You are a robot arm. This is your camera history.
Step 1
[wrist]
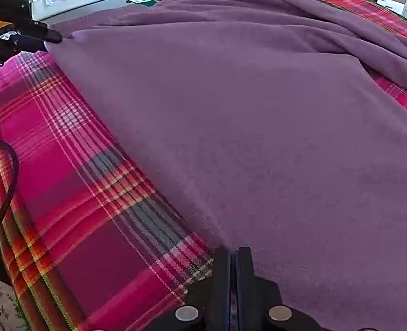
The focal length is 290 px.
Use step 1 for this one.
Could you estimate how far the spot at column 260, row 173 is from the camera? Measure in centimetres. 15.3
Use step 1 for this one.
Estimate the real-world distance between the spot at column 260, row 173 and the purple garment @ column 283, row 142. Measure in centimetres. 2.7
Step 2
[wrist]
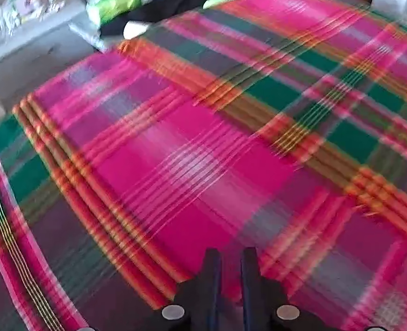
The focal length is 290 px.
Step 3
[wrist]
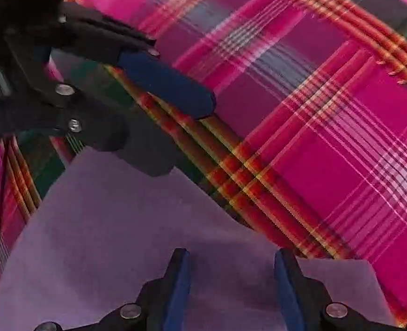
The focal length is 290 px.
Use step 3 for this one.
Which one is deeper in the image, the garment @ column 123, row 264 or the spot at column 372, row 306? garment @ column 123, row 264
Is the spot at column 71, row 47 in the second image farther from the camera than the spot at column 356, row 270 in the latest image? yes
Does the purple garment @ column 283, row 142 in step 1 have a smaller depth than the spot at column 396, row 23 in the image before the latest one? yes
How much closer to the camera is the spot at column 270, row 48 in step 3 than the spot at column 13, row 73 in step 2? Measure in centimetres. 57.6
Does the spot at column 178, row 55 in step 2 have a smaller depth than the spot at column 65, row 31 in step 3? no
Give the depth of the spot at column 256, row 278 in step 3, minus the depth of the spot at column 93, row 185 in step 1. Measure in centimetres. -2.4
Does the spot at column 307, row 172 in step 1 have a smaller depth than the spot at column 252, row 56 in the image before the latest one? yes
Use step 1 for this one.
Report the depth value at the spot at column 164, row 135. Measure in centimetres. 17.4
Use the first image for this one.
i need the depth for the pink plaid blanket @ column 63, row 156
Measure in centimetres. 17.7
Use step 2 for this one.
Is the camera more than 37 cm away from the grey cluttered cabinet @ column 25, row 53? yes
